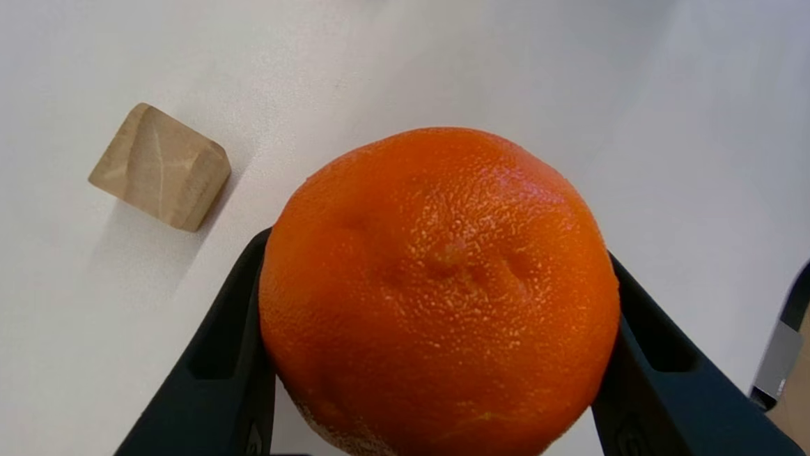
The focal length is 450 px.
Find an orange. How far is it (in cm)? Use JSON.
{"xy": [437, 307], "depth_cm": 6.7}
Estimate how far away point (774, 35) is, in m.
0.21
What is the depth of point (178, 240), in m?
0.14
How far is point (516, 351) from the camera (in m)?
0.07
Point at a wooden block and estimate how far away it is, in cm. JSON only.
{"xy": [160, 167], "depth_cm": 11.5}
